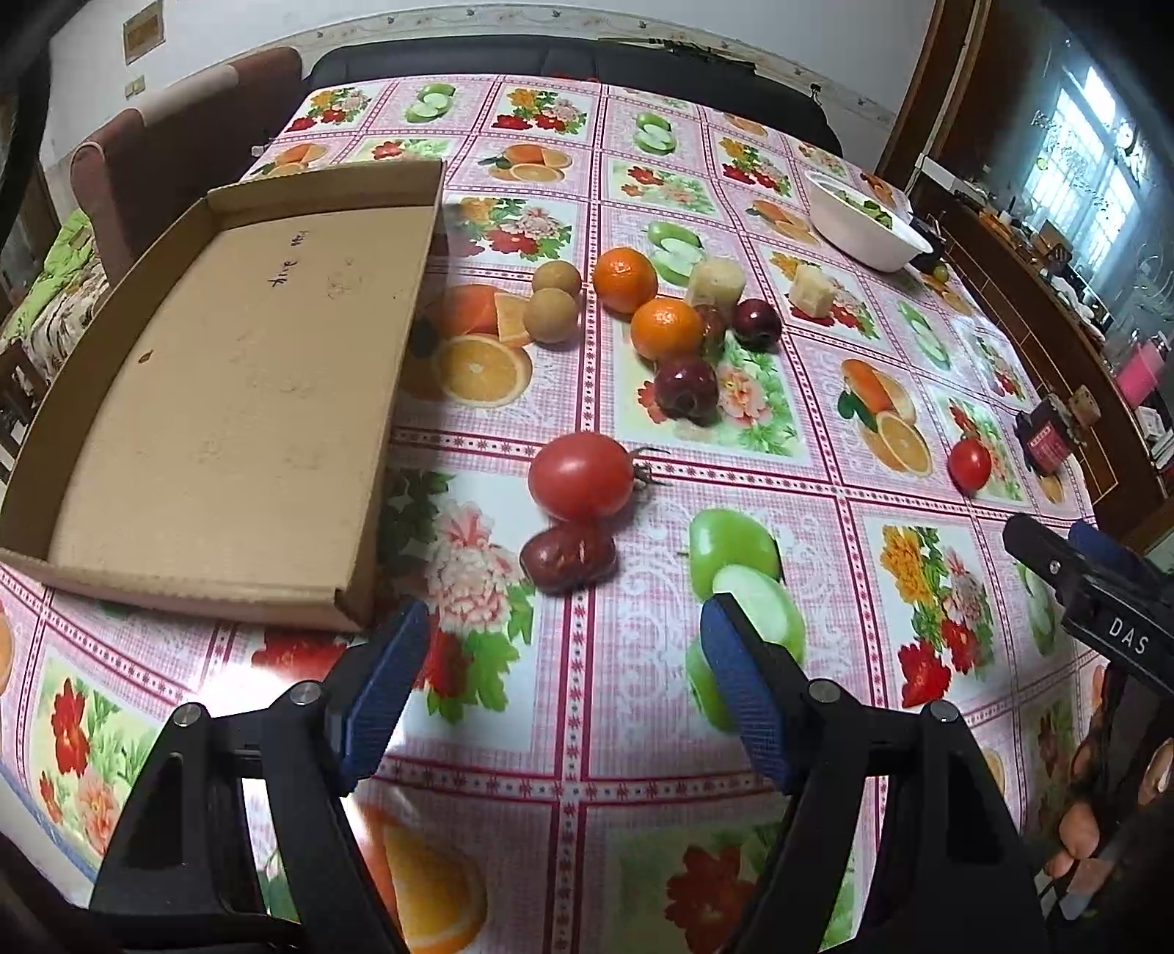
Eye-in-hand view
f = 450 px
How wide do my fingers need to spread to hold the wrinkled red date? Measure in mm. Answer: About 29 millimetres
Ignore everything else; how wide is the red tomato seen at (580, 478)? Measure in mm. Answer: About 35 millimetres
Any idea how far the red tomato seen at (580, 478) is from the cardboard box seen at (205, 448)? Measure in mm. Answer: About 162 millimetres
